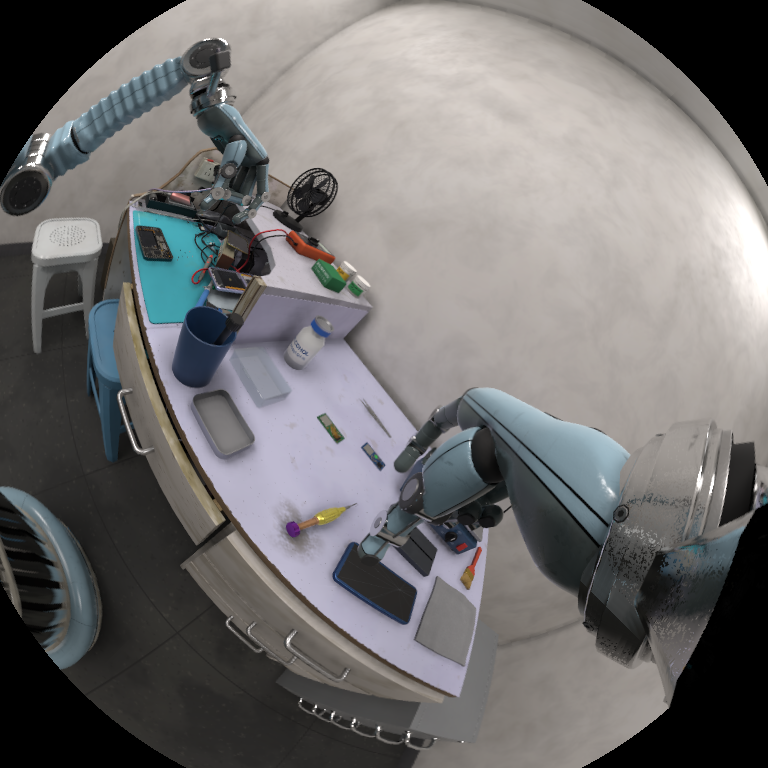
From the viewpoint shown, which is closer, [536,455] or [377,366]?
[536,455]

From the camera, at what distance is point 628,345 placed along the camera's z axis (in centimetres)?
46.4

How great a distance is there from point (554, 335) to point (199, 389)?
734mm

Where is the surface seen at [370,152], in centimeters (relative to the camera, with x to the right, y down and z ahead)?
(-4.5, -76.3, 61.8)

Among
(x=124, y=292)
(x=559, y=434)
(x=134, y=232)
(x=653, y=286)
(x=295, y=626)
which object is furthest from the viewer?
(x=653, y=286)

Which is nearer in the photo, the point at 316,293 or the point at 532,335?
the point at 316,293

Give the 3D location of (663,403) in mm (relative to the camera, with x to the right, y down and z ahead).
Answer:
(796, 56, 430)

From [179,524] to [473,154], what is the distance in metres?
1.53

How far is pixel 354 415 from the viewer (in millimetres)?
536

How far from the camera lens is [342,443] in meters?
0.45

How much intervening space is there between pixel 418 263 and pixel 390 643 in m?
0.79

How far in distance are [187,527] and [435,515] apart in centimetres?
39.9

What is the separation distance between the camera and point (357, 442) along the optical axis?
1.588ft

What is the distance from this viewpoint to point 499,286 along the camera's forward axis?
22.78 inches

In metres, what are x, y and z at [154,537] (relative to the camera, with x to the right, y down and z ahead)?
(-0.772, 0.517, 0.520)

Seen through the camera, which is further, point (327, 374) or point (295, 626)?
point (327, 374)

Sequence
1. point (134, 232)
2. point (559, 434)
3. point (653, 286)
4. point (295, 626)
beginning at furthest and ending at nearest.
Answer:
point (653, 286) > point (134, 232) > point (295, 626) > point (559, 434)

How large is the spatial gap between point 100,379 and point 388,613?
79.6 centimetres

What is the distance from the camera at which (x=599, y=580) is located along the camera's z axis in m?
0.03

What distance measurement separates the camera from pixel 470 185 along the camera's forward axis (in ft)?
1.78

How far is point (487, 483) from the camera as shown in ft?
0.32

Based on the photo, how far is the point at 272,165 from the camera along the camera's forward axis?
29.96 inches

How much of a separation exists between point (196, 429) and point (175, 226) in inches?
22.64
